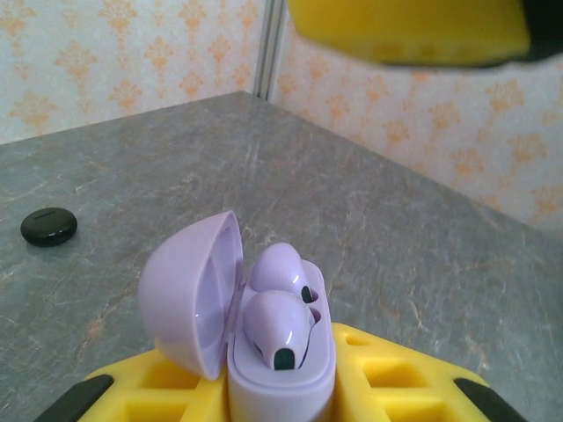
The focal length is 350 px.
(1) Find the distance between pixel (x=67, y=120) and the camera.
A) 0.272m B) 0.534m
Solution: B
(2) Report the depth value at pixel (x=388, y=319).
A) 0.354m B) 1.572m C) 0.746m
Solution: A
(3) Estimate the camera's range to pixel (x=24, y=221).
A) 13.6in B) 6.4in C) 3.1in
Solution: A
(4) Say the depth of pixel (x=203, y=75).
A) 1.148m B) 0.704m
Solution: B
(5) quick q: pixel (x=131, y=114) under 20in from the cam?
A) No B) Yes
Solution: A
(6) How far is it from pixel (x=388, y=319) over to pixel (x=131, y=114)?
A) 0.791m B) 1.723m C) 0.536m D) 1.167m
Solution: C
